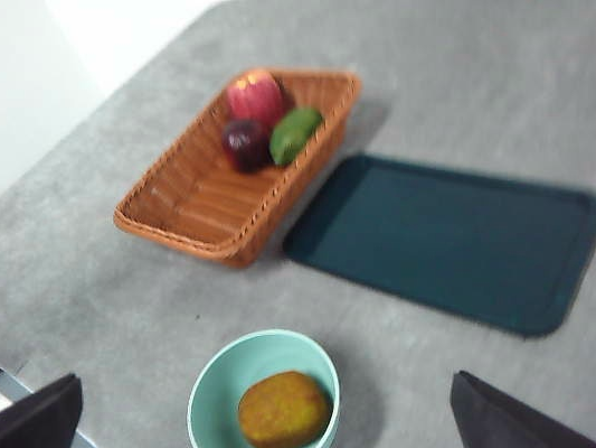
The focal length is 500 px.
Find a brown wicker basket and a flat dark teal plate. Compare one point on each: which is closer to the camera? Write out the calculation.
Brown wicker basket: pixel (200, 202), depth ≈ 61.5 cm
Flat dark teal plate: pixel (447, 241), depth ≈ 47.1 cm
Comparison: 47.1 < 61.5
Closer to the camera: flat dark teal plate
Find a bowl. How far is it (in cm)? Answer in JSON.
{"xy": [215, 391], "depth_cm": 40.8}
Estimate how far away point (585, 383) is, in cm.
36.3
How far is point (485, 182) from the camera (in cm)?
49.8
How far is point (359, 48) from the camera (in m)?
0.724
